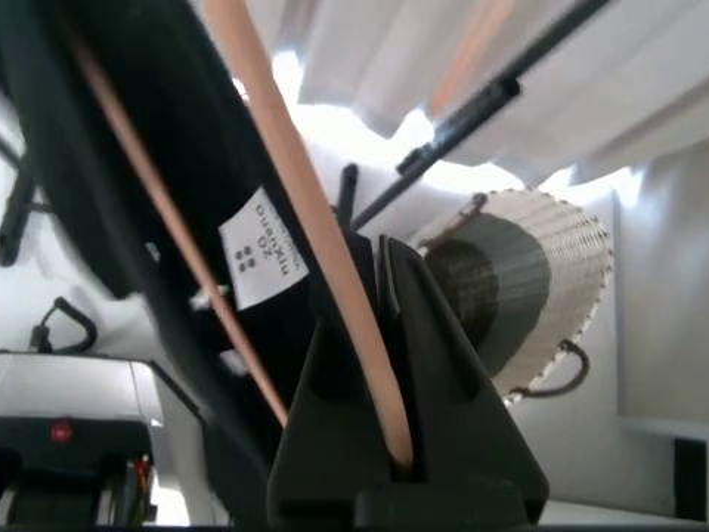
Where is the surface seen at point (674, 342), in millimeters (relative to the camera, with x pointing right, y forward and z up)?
(865, 1308, -206)

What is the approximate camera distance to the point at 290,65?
1.090m

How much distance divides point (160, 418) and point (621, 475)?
1.307 meters

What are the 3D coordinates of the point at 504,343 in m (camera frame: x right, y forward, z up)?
(0.324, 1.044, -0.168)

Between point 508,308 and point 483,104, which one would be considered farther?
point 508,308

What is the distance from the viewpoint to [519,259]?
3.584ft

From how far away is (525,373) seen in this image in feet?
2.785

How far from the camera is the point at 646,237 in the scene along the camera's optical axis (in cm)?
144.9

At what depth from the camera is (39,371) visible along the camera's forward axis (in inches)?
31.84

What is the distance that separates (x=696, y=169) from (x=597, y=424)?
0.773 m

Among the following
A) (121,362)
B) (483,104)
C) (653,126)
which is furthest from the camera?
(653,126)

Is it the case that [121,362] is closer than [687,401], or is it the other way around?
[121,362]

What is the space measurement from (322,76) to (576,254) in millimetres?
695

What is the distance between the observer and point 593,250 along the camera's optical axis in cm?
94.5

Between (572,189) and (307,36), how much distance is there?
3.176 ft

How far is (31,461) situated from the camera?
75.5cm

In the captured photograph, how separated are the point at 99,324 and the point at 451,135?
2.740ft

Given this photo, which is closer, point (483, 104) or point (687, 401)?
point (483, 104)

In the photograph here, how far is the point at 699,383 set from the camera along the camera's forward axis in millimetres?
1227

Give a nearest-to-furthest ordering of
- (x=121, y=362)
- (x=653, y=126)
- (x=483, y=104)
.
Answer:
(x=483, y=104) < (x=121, y=362) < (x=653, y=126)

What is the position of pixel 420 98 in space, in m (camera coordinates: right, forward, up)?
(0.159, 1.159, 0.408)

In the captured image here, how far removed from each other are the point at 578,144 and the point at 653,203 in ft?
1.237

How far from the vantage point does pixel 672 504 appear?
1448mm
